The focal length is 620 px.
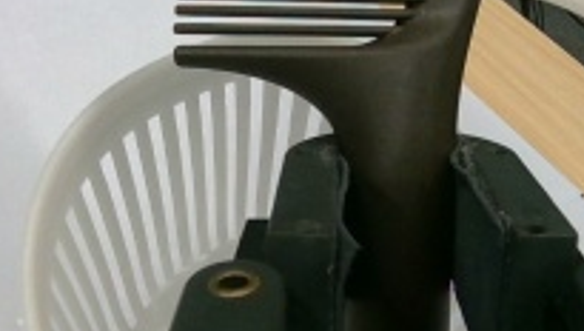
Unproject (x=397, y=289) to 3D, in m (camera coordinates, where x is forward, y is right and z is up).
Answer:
(0.084, 0.015, -0.017)

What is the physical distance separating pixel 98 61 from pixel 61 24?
0.028 meters

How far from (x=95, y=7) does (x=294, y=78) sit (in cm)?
22.8

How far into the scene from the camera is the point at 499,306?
0.071m

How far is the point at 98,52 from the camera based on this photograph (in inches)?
10.47

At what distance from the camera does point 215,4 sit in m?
0.082

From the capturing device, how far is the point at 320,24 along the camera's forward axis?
0.269 ft

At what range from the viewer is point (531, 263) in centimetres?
6.9

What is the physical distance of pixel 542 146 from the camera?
27.3 centimetres

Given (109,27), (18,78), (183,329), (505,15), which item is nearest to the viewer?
(183,329)

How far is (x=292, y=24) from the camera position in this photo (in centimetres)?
8.2

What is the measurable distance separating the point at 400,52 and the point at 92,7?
0.234m

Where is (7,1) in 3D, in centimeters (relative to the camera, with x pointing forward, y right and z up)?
(27.7, -12.3, 7.2)

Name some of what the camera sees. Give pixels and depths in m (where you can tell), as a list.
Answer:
- small white slotted basket (126, 195)
- dark brown comb (368, 24): 0.082 m

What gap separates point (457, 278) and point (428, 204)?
0.012m

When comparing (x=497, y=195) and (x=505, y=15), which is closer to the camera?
(x=497, y=195)

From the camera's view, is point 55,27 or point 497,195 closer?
point 497,195

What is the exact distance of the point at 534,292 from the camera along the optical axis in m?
0.070
